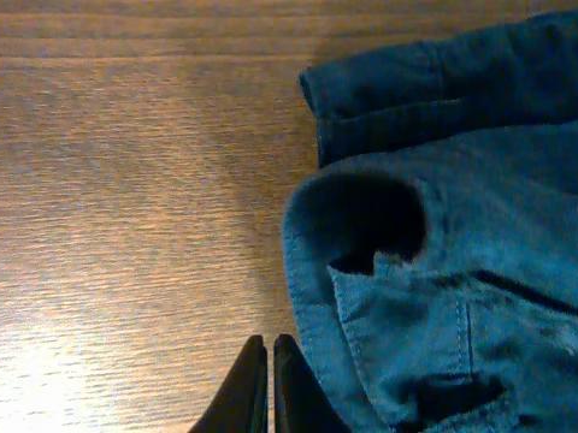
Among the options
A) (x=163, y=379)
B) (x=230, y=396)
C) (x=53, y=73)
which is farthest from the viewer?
(x=163, y=379)

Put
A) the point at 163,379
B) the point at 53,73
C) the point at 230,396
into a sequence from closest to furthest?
the point at 230,396 < the point at 53,73 < the point at 163,379

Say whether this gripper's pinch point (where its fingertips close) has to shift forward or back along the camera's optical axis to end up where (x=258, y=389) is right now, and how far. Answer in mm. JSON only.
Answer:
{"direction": "back", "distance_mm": 26}

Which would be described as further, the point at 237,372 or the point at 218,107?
the point at 218,107

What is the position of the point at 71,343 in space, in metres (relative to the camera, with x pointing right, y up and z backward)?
(-0.084, -0.049, -0.147)

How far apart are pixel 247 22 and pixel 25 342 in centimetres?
14.5

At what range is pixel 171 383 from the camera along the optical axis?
155 millimetres

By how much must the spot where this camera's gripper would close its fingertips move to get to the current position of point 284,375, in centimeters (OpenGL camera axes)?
(0.4, 0.5, 2.4)

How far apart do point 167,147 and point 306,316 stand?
3.03 inches

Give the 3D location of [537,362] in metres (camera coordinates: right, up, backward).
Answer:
(0.085, -0.050, -0.136)

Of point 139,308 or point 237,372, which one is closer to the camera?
point 237,372

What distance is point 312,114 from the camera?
14.1 cm

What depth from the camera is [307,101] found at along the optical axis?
137mm

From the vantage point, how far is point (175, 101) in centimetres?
13.6

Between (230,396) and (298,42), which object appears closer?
(230,396)

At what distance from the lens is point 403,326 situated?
0.418 feet

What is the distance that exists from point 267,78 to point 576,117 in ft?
0.37

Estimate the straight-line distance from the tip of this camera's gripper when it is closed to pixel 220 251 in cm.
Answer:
6.0

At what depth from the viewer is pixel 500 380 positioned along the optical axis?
0.14m

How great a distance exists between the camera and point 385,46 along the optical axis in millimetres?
139

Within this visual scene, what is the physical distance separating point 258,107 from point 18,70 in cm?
8.3

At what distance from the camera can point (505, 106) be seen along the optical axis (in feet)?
0.47

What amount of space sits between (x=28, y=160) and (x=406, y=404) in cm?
15.5

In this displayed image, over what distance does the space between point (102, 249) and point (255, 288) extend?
5.9 cm

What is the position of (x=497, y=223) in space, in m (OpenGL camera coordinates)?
(0.055, -0.002, -0.105)

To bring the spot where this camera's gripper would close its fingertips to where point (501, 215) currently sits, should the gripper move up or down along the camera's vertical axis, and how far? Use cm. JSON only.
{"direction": "up", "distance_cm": 3.4}

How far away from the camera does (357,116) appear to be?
136 millimetres
